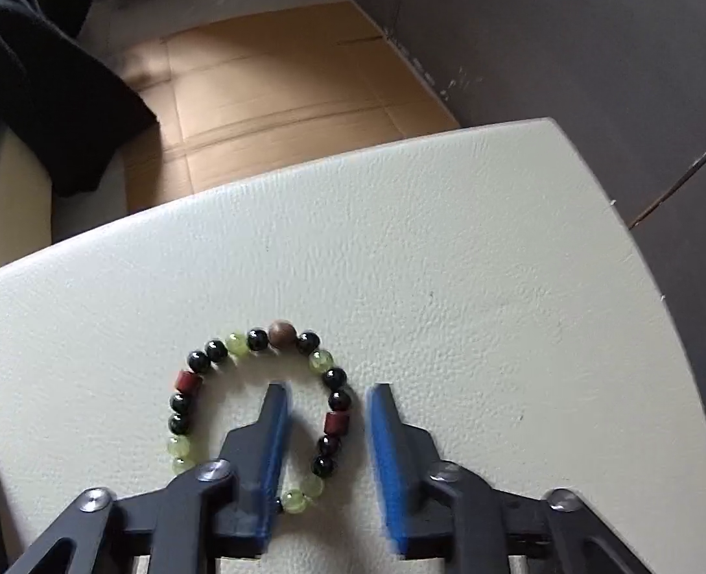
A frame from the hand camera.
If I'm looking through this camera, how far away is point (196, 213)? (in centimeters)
It's about 14.7cm away.
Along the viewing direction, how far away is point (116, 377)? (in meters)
Around 0.120m.
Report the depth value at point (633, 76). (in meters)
Somewhere near 0.378m.
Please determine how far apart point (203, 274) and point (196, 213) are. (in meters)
Around 0.027m.
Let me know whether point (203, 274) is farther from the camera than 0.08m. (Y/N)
Y
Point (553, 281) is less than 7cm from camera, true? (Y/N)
N
